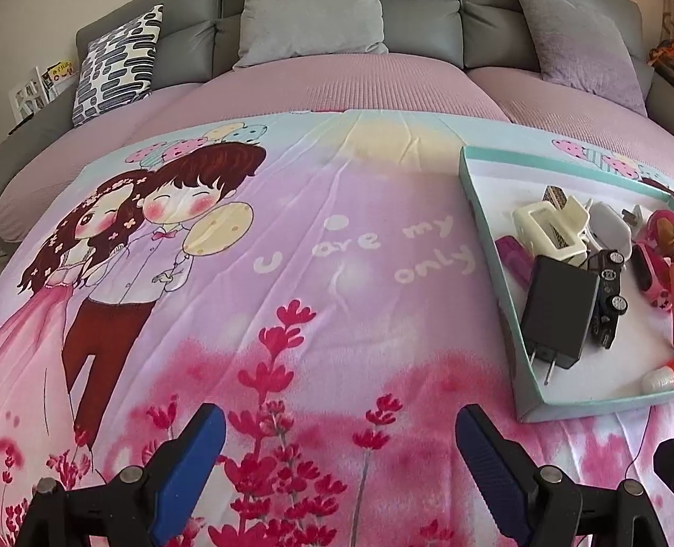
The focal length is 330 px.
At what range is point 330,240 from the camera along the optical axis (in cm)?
23.7

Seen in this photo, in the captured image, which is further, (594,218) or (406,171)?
(406,171)

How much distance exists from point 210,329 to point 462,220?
0.657 ft

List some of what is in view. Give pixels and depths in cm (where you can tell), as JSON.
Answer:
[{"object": "patterned pillow", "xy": [119, 60]}, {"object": "grey sofa", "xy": [420, 13]}, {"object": "teal-rimmed tray", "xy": [531, 375], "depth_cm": 12.5}, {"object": "black charger", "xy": [557, 313], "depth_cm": 14.1}]

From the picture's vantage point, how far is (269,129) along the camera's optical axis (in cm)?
38.1

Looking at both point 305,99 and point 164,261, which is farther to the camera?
point 305,99

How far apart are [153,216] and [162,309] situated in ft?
0.44

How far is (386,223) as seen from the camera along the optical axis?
24.5 cm

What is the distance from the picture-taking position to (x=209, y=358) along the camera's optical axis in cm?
17.7

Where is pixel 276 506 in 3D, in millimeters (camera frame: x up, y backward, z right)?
(-106, -120, -29)

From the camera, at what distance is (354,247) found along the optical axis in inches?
9.07

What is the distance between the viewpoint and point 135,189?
321 millimetres

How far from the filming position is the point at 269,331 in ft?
0.62

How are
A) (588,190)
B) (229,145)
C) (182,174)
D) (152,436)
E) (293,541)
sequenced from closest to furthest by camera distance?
(293,541), (152,436), (588,190), (182,174), (229,145)

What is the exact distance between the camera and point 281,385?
6.45 inches

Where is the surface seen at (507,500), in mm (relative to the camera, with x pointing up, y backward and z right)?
(-57, -61, 45)

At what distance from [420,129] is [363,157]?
0.318 feet

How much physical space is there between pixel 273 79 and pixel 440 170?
0.50 metres
